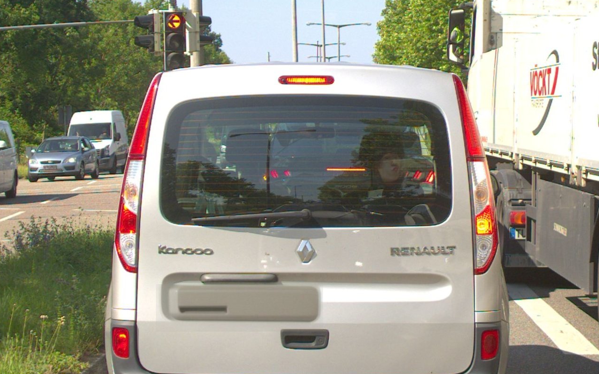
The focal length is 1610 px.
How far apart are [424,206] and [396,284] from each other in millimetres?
699

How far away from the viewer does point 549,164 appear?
13.3 metres

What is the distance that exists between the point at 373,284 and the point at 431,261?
0.26 meters

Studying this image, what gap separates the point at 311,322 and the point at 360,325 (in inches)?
9.2

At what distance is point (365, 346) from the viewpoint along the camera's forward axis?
21.9 ft

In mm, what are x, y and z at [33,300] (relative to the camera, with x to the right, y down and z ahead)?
(-1878, 794, 11440)

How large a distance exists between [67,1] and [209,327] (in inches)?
2727

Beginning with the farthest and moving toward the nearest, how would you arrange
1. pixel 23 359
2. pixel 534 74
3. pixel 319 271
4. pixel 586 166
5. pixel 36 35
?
pixel 36 35 → pixel 534 74 → pixel 586 166 → pixel 23 359 → pixel 319 271

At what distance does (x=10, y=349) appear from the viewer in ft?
30.7

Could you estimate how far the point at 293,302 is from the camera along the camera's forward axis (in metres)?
6.76

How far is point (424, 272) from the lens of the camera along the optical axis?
669 centimetres

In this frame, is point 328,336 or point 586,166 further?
point 586,166

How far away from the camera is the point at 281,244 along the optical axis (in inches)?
264

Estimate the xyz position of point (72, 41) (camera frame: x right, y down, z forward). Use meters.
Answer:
(-10.20, -6.49, 72.60)

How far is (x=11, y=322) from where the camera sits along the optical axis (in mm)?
9848

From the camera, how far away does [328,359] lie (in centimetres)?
667

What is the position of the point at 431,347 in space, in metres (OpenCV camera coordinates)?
(0.55, 0.66, 6.69)

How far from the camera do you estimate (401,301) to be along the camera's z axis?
6684 mm

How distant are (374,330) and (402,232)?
0.42m

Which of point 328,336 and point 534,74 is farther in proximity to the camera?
point 534,74

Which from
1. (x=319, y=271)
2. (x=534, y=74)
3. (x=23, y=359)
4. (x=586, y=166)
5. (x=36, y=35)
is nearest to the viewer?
(x=319, y=271)

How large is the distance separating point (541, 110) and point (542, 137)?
0.77 ft
